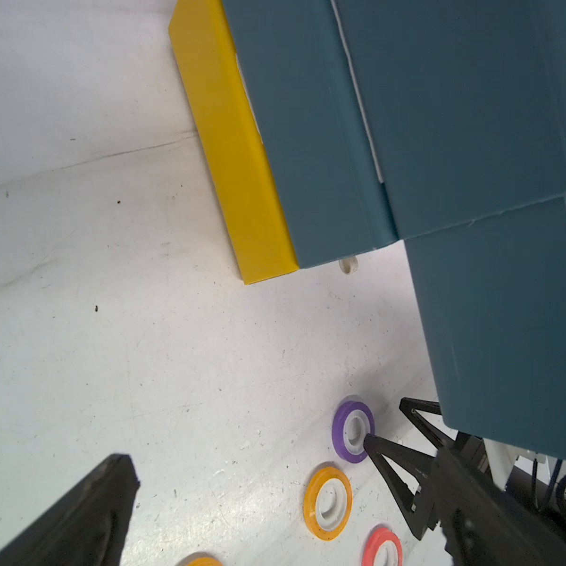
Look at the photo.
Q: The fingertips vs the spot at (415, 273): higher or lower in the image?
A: lower
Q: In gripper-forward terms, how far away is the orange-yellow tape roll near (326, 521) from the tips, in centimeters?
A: 10.7 cm
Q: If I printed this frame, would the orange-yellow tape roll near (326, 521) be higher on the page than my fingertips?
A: no
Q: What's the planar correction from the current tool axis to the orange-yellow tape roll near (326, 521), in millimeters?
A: right by 53 mm, down by 232 mm
